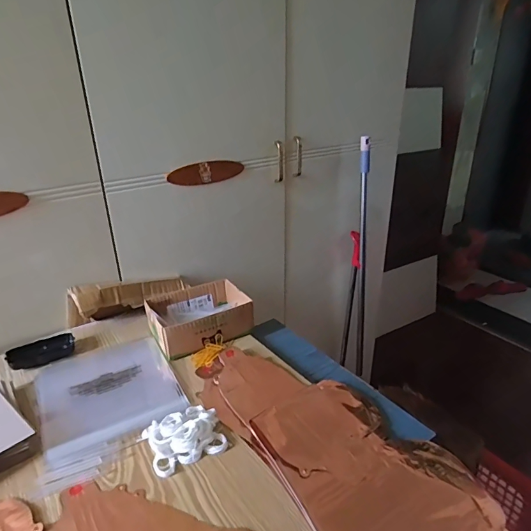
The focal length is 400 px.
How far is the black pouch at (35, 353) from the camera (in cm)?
74.7
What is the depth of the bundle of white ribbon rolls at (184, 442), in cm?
56.0
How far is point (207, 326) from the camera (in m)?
0.757
